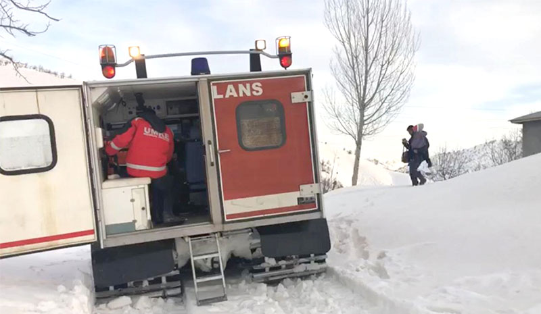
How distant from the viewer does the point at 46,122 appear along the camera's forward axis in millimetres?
4734

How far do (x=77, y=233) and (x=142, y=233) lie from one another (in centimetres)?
70

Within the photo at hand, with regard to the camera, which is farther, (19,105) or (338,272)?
(338,272)

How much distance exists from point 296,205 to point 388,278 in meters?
1.38

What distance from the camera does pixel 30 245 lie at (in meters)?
4.70

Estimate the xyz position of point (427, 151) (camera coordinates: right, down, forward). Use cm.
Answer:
(399, -14, 1105)

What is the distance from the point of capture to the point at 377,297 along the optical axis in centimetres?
450

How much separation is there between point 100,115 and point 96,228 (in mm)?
1832

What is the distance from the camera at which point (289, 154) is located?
5.45 metres

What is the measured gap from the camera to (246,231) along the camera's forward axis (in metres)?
5.72

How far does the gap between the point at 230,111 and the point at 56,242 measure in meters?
2.45

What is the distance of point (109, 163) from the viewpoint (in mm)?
5805

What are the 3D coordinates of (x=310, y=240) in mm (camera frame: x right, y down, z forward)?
(531, 1107, 5730)

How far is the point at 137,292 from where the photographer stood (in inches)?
215

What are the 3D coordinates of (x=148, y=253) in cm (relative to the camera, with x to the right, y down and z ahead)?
(-149, 118, 530)

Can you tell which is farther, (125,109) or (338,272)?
(125,109)

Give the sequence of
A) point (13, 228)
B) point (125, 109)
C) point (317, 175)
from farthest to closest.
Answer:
point (125, 109)
point (317, 175)
point (13, 228)

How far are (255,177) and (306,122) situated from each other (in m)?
0.94

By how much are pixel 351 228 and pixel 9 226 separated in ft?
16.0

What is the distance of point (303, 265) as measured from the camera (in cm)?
582

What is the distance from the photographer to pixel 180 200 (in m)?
7.27

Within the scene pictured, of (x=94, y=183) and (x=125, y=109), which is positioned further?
(x=125, y=109)

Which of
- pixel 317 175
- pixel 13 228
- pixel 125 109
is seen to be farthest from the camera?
pixel 125 109
